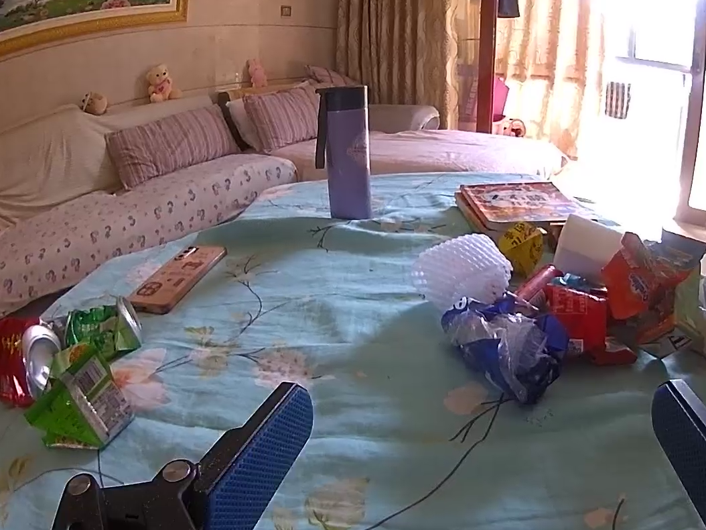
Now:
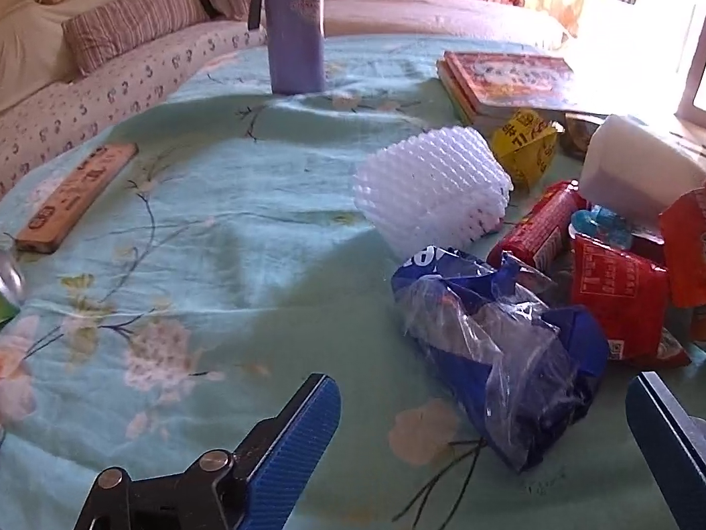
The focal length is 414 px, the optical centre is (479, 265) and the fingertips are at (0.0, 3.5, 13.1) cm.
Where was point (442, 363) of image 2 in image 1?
[474, 352]
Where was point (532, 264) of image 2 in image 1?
[524, 302]
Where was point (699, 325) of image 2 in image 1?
[639, 334]
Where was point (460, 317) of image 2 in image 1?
[483, 322]
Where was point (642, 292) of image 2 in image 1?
[590, 310]
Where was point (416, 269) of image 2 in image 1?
[456, 310]
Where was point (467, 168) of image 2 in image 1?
[483, 256]
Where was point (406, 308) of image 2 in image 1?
[452, 332]
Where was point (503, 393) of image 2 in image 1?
[508, 359]
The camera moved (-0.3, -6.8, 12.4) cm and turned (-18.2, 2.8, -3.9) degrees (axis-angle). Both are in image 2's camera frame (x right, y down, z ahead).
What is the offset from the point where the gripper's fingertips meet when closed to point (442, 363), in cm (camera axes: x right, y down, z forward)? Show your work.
Match in image 1: (474, 352)
Lens distortion: small
Corrected for the turn = (474, 352) rotated by (18.2, -2.8, 3.9) degrees = (452, 218)
Parallax in y = 218 - 363 = -145 px
Pixels from centre = 218 - 265 = -47 px
Depth = (focal length * move down - pixels from centre * move ahead) / parallax = (414 * (-6.8) - (-47) * 12.4) / (-145) = (-2815.2 - (-582.8)) / (-145) = -2232.4 / (-145) = 15.4 cm
Right of the camera = (x - centre x) * depth / focal length = (442 - 479) * 15.4 / 414 = -1.4 cm
Down from the camera = (y - centre y) * depth / focal length = (363 - 265) * 15.4 / 414 = 3.6 cm
From the fingertips = (right, down, depth) - fingertips = (-1.4, 3.6, 15.4) - (0.0, 3.5, 13.1) = (-1.4, 0.1, 2.3) cm
Would the fingertips close on that exact spot? no
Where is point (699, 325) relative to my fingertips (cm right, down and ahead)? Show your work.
Match in image 1: (639, 334)
Lens distortion: significant, but it mostly cancels in the depth
Corrected for the turn = (639, 334) rotated by (18.2, -2.8, 3.9) degrees = (615, 211)
Parallax in y = 211 - 325 = -114 px
Pixels from centre = 211 - 265 = -54 px
Depth = (focal length * move down - pixels from centre * move ahead) / parallax = (414 * (-6.8) - (-54) * 12.4) / (-114) = (-2815.2 - (-669.6)) / (-114) = -2145.6 / (-114) = 18.8 cm
Right of the camera: about 11.2 cm
Down from the camera: about 3.1 cm
From the fingertips = (right, down, depth) - fingertips = (11.2, 3.1, 18.8) - (0.0, 3.5, 13.1) = (11.2, -0.4, 5.7) cm
Would the fingertips close on that exact spot? no
